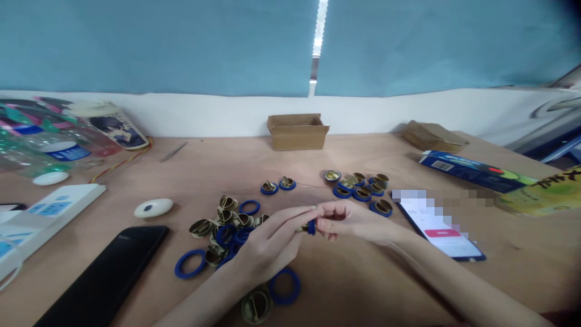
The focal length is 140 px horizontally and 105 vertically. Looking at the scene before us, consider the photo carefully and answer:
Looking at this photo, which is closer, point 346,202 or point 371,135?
point 346,202

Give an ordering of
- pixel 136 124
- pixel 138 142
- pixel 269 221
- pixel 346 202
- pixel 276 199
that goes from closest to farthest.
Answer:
pixel 269 221, pixel 346 202, pixel 276 199, pixel 138 142, pixel 136 124

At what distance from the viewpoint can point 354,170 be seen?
1.390ft

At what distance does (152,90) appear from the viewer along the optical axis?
0.430 m

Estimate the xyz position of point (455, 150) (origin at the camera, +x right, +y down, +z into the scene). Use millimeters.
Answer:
(544, -50, 486)

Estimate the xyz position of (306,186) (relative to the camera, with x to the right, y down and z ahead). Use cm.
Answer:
(2.4, 8.4, 36.4)

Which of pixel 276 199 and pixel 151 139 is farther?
pixel 151 139

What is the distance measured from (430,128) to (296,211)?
611mm

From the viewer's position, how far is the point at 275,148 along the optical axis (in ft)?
1.578

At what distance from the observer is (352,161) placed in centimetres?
45.4

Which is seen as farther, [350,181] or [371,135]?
[371,135]

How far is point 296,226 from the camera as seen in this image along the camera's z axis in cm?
17.1

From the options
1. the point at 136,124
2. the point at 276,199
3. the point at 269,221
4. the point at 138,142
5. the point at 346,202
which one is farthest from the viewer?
the point at 136,124

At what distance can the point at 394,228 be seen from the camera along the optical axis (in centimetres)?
18.8

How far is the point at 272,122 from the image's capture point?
48.2 cm

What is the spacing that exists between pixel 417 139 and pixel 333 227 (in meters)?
0.569

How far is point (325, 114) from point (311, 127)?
0.227m

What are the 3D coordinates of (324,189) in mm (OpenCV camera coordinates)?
(70, 91, 359)

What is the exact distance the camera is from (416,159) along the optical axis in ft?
1.530

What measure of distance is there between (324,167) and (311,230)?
0.269 m

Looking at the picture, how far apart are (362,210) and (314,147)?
333 mm

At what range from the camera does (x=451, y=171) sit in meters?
0.403

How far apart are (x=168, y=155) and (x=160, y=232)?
1.102ft
